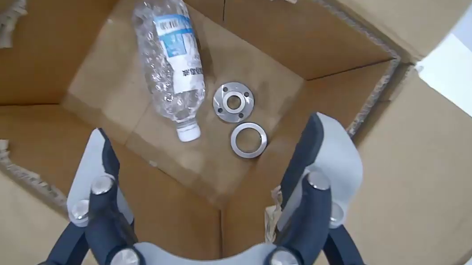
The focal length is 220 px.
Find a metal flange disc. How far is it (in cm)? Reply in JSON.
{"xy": [233, 103], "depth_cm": 31.1}
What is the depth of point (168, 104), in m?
0.27
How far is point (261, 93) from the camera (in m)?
0.31
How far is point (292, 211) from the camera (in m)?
0.08
